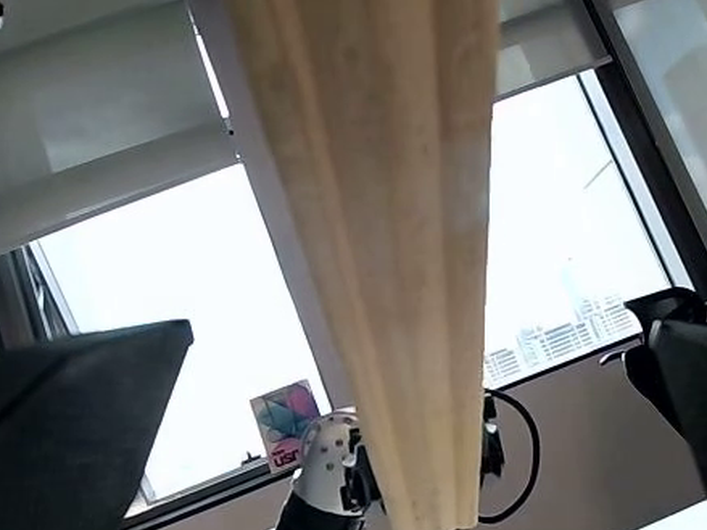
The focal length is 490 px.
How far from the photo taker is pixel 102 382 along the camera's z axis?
68 mm

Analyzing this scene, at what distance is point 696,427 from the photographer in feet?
0.229

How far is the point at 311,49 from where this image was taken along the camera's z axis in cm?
8.0

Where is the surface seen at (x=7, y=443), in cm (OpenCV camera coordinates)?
(-3.8, 2.0, 5.6)

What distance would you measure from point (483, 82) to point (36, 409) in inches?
3.14

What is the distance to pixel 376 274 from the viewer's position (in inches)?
4.11

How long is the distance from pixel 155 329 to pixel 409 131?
2.11 inches

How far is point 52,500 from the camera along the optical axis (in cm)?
6.1

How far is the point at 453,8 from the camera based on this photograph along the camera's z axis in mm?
78

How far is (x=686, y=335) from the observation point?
0.073 meters

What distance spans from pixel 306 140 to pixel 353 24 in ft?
0.064

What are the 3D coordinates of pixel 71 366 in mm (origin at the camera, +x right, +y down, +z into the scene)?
(-35, 13, 64)

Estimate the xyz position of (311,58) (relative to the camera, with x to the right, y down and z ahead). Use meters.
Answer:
(-0.006, -0.031, 0.081)

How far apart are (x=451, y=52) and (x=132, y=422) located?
7.5 cm

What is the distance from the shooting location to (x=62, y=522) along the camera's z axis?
0.062m

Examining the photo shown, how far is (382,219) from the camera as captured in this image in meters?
0.098

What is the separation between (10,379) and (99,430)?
0.040 feet
